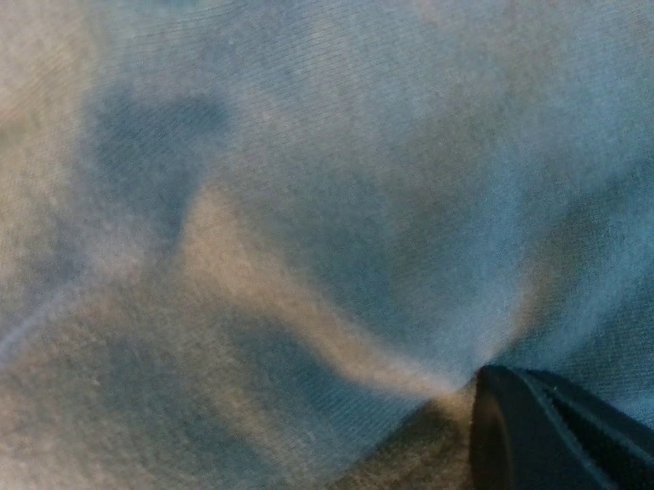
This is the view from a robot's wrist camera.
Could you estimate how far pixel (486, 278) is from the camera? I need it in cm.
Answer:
10.6 centimeters
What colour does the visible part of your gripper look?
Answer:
Black or very dark
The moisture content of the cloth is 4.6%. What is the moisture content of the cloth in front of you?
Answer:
The cloth's moisture content is 4.6%.
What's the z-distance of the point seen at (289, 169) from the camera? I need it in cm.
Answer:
10.0 centimeters
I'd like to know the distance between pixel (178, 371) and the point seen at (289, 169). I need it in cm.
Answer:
3.7 centimeters
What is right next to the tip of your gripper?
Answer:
Folded fabric is right next to the gripper tip.
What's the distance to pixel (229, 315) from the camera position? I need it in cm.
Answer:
9.9 centimeters
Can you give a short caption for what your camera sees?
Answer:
A close-up of soft, wrinkled bluish cloth fills the view.
